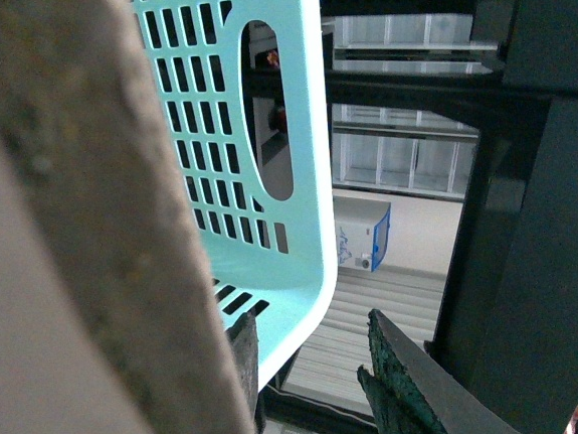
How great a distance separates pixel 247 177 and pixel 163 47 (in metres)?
0.099

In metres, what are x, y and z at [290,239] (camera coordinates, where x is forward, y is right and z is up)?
(0.270, 0.001, -0.015)

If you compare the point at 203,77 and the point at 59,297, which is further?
the point at 203,77

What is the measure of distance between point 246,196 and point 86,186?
215mm

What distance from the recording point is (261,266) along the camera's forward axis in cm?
29.5

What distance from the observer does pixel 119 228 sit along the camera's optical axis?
6.3 cm

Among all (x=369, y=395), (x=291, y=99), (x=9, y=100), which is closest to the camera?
(x=9, y=100)

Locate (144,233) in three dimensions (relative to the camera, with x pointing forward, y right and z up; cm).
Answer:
(6.5, -2.3, -0.3)

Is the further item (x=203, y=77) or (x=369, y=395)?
(x=203, y=77)

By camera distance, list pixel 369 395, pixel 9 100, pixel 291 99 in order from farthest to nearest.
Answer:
pixel 291 99, pixel 369 395, pixel 9 100

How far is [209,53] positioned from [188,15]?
1.24 inches

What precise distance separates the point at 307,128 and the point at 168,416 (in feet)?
0.595

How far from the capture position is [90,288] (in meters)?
0.062

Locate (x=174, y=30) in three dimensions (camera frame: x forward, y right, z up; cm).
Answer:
(26.0, -7.3, 11.9)

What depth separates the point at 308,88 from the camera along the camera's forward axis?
0.706 ft

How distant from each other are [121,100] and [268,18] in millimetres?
176

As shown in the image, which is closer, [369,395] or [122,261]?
[122,261]

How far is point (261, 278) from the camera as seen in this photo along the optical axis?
0.294 meters

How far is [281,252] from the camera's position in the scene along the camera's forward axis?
28.2cm

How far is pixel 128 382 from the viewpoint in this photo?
0.065 m

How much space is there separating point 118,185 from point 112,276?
14mm

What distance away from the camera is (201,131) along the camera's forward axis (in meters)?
0.275

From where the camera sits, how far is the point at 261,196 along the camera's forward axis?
26.9 cm
